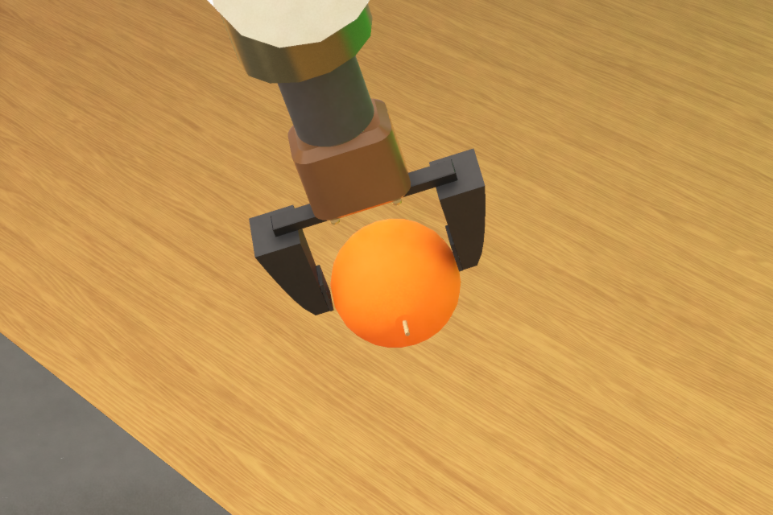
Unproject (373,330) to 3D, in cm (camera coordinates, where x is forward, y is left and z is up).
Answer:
(113.9, 0.7, -3.9)

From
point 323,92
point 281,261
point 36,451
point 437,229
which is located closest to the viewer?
point 323,92

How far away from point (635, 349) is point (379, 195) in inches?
78.91

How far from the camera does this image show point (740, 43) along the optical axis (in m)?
4.182

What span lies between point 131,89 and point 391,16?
63.8 cm

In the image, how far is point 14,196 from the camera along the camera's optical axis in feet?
11.538

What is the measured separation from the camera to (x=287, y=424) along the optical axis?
285.9 cm

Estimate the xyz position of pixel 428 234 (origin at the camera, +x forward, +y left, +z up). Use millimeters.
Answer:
(1143, -23, 12)

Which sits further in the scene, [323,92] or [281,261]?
[281,261]

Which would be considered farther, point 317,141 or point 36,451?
point 36,451

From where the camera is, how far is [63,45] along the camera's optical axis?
4.157 m

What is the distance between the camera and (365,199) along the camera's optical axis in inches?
42.85

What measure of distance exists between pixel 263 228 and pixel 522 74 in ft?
9.661

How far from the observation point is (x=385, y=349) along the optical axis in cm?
304.8

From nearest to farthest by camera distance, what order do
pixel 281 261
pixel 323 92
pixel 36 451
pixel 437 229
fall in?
pixel 323 92
pixel 281 261
pixel 36 451
pixel 437 229

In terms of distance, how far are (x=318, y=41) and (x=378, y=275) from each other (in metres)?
0.183

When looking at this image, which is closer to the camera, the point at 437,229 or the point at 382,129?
the point at 382,129

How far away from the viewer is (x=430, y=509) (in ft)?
8.766

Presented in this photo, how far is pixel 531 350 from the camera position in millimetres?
3048

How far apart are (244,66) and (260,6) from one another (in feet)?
0.241

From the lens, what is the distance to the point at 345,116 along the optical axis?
3.455 ft

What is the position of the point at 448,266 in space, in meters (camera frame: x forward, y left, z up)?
(1.139, -0.033, -0.005)

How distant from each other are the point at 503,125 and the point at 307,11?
9.330 feet
